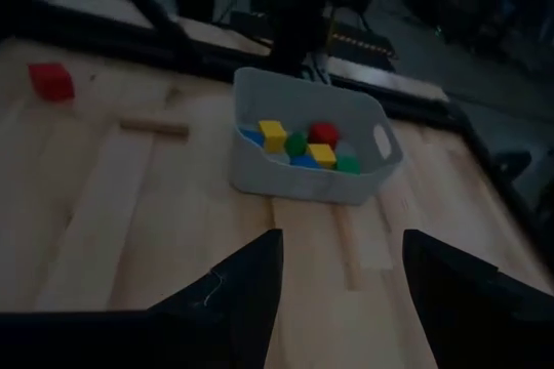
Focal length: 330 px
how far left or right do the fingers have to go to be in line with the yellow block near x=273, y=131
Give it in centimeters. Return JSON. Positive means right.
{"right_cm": -6.0}
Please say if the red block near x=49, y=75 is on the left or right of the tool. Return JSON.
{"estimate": "left"}
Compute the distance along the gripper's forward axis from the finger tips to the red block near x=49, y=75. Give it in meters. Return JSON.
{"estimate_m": 0.279}
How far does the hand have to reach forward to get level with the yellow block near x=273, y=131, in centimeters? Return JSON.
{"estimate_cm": 30.7}
